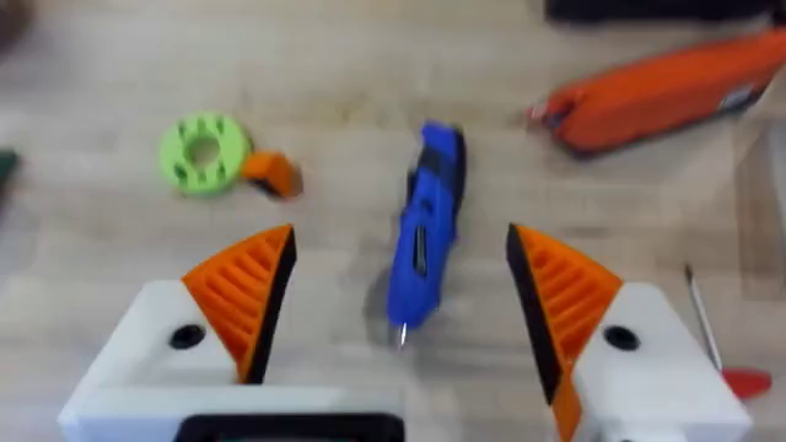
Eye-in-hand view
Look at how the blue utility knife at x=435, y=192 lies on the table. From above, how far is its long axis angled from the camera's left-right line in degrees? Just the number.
80
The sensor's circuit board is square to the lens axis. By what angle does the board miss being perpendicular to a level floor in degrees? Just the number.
78
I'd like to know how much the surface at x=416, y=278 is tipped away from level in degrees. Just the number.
3
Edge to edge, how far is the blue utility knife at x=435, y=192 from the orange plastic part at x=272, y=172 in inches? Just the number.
4.3
